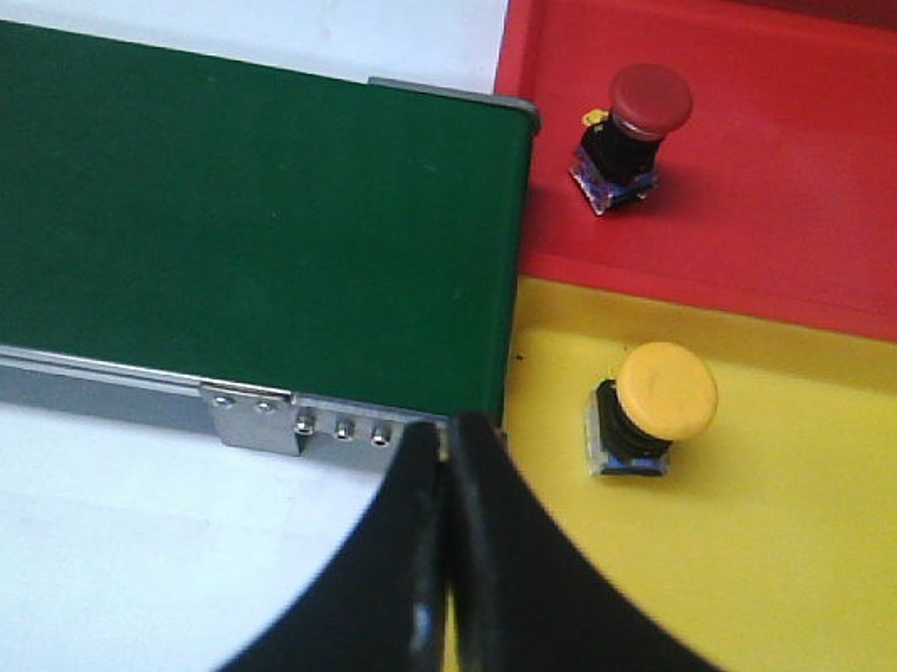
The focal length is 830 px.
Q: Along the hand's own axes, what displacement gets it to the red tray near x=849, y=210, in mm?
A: 213 millimeters to the right, then 61 millimeters down, then 328 millimeters forward.
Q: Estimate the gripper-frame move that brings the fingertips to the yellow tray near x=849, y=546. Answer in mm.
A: 170 millimeters to the right, then 170 millimeters down, then 194 millimeters forward.
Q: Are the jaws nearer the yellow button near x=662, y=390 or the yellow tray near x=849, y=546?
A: The yellow button.
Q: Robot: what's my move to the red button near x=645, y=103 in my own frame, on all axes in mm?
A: 87 millimeters to the right, then 6 millimeters up, then 273 millimeters forward.
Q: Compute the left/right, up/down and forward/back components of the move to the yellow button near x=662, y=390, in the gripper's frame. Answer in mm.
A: 79 millimeters to the right, then 84 millimeters down, then 175 millimeters forward.
